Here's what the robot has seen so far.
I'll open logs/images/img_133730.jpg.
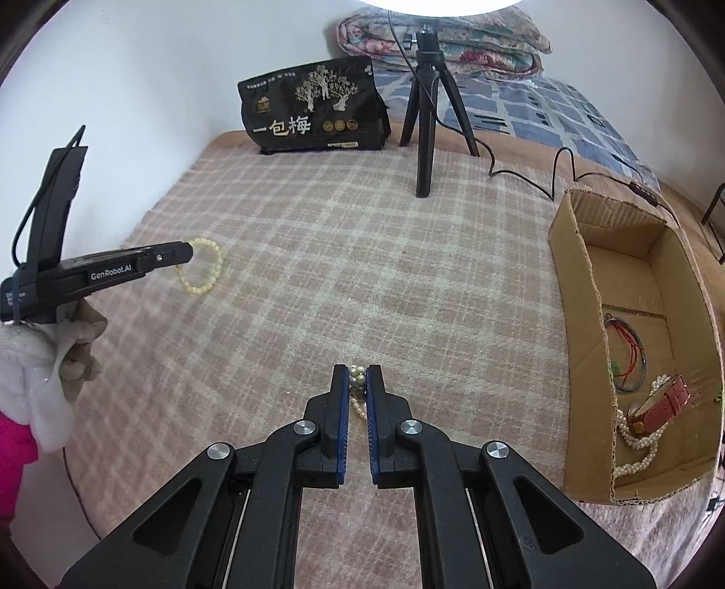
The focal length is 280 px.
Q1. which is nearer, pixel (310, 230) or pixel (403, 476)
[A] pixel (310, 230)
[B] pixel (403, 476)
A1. [B]

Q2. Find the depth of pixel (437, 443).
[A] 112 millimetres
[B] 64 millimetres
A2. [B]

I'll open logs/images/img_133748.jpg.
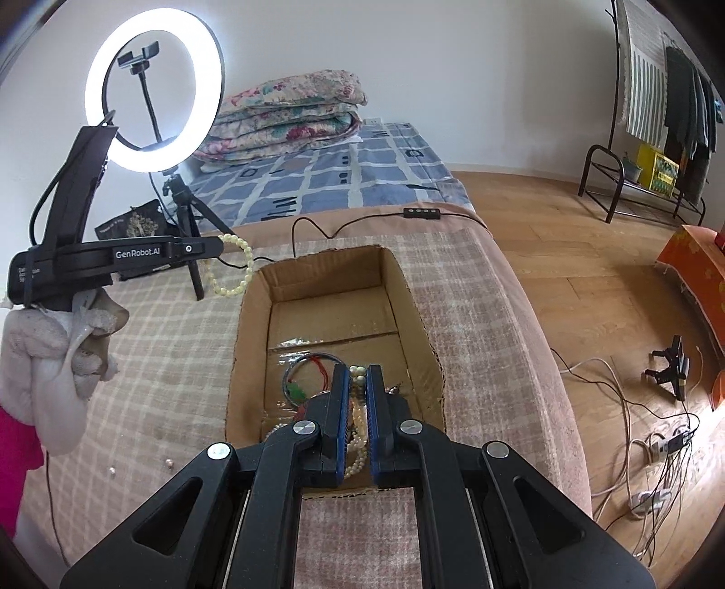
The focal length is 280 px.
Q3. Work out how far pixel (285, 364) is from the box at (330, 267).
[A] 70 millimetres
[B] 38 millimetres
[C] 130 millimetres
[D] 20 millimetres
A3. [C]

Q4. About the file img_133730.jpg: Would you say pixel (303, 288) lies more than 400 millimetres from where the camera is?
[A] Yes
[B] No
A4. [B]

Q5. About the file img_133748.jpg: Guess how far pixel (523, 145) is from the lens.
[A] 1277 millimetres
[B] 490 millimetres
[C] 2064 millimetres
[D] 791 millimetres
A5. [A]

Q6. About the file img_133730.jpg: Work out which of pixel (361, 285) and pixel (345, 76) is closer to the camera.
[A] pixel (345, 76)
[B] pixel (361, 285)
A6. [B]

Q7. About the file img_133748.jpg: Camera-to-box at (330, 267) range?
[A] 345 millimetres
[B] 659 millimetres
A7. [A]

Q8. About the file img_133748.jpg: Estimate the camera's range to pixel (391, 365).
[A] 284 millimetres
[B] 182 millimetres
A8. [A]

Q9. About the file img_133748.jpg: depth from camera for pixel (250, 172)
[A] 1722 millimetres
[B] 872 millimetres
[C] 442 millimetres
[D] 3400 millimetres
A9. [B]

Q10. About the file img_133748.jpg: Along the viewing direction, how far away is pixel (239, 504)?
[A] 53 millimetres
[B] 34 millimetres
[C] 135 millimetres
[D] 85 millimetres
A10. [A]

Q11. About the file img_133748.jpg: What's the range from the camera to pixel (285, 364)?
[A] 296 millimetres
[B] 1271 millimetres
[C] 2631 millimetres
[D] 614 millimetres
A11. [A]

